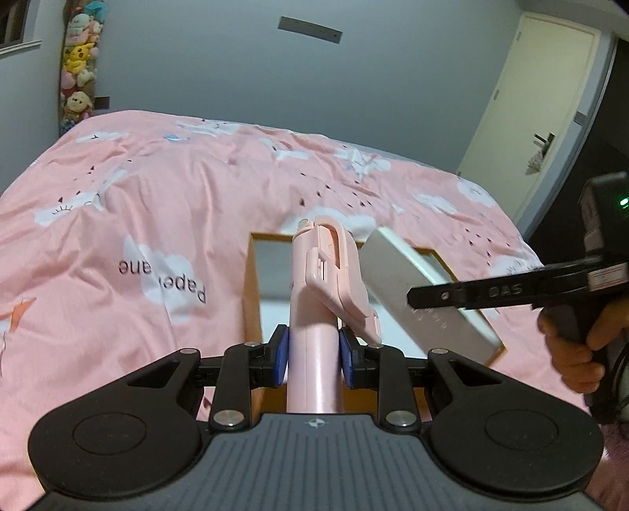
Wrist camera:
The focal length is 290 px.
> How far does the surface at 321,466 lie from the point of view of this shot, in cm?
About 4.6 cm.
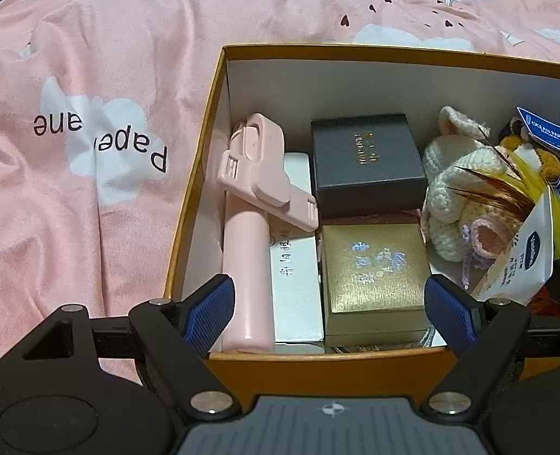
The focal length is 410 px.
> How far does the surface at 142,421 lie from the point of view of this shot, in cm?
About 5.8 cm.
